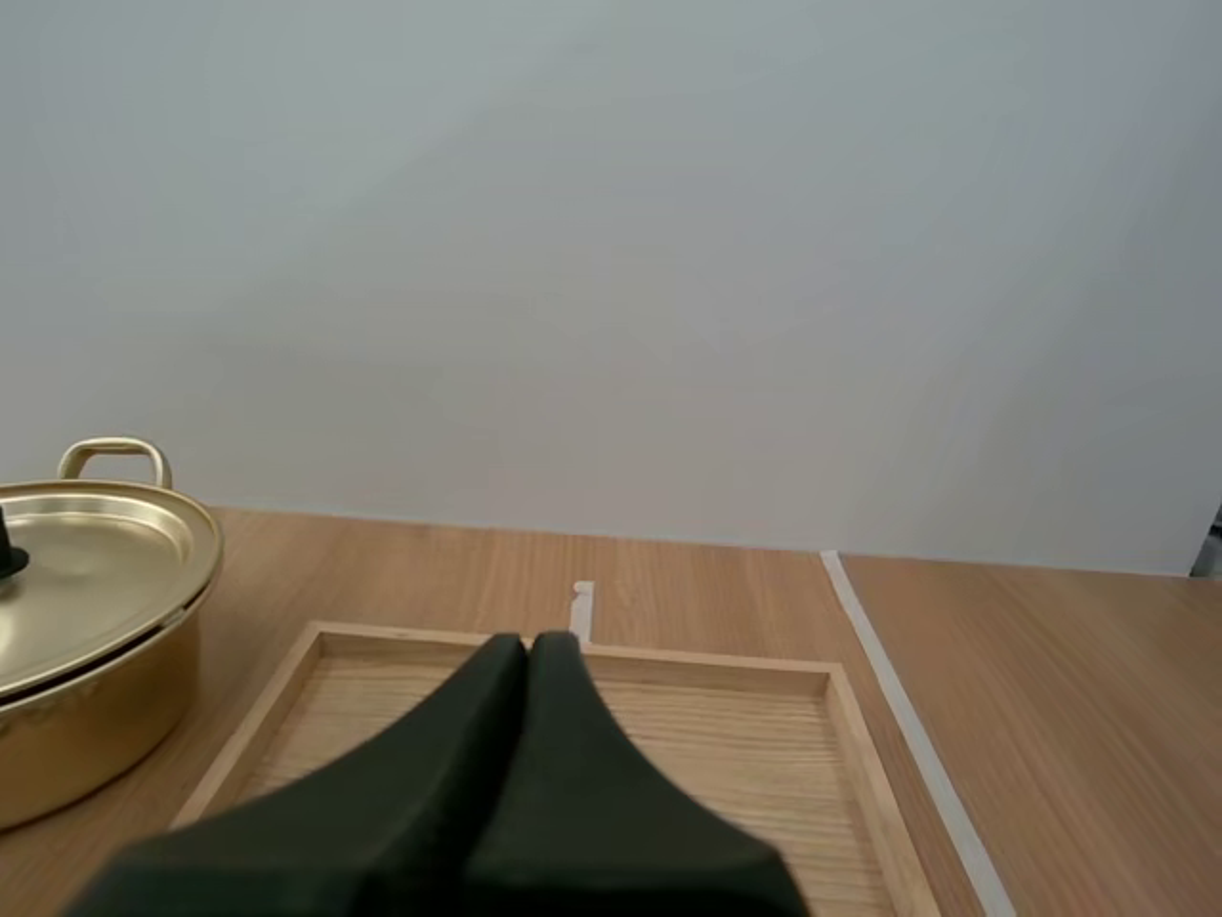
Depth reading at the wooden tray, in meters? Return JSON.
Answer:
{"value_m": 0.322}
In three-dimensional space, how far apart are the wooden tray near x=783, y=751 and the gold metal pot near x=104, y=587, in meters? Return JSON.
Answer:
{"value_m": 0.288}
